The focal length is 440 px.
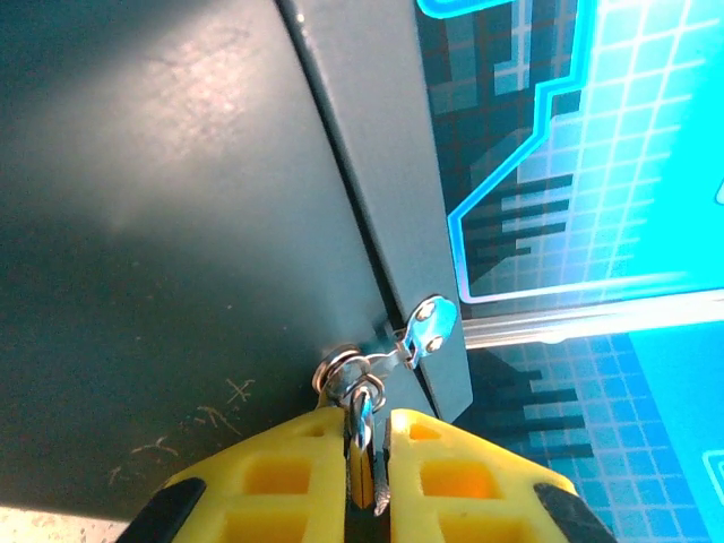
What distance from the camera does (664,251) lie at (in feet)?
2.110

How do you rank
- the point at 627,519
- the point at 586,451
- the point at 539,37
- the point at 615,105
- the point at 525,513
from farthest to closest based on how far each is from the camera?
the point at 586,451 > the point at 627,519 > the point at 615,105 > the point at 539,37 > the point at 525,513

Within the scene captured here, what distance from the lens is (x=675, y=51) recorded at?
416 mm

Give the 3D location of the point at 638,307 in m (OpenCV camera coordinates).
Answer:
(0.464, 0.061, 0.731)

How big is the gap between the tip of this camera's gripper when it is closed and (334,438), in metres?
0.019

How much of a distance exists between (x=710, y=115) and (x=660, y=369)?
404mm

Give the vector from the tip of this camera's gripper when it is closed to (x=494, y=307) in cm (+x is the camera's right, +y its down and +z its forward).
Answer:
(22.9, 2.8, 66.8)

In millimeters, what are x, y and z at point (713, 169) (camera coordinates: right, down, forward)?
(423, -122, 524)

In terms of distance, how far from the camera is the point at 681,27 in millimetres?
399

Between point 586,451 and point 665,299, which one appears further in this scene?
point 665,299

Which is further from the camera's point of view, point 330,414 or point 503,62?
point 503,62

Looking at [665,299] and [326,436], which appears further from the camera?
[665,299]

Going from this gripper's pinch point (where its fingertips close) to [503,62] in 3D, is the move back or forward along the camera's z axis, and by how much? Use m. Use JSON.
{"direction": "forward", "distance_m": 0.331}

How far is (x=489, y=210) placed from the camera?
58.3 cm

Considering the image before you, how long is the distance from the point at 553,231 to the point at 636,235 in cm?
12.0

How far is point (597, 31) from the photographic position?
40.1cm

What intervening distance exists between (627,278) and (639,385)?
0.168 metres

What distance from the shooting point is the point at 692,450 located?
2.025 feet

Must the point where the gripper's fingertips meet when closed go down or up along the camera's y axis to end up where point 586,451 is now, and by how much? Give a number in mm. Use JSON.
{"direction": "down", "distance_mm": 237}

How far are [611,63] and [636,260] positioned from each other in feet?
1.135

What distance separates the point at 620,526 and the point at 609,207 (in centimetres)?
43.0

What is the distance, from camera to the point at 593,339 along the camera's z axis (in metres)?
0.746

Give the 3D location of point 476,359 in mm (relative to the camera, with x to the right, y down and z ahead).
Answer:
(204, 157, 782)

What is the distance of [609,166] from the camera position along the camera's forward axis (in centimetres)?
52.2

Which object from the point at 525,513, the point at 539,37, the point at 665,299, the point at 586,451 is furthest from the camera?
the point at 665,299

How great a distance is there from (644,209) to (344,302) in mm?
629

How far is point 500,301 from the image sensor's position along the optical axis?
0.748 metres
